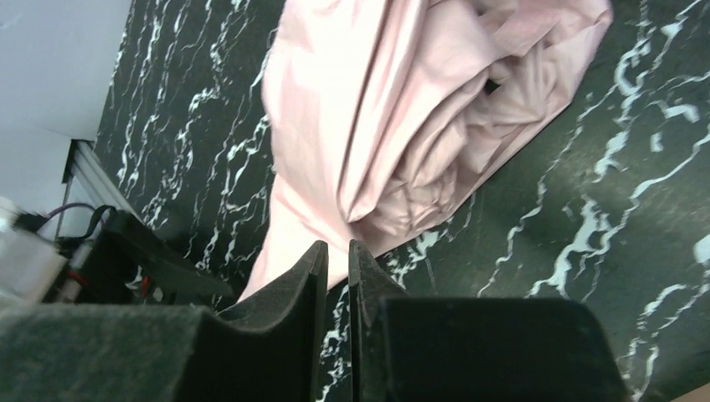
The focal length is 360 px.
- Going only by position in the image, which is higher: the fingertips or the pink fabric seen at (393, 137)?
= the pink fabric seen at (393, 137)
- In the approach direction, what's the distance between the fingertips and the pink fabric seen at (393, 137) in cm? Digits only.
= 7.6
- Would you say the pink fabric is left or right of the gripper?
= right
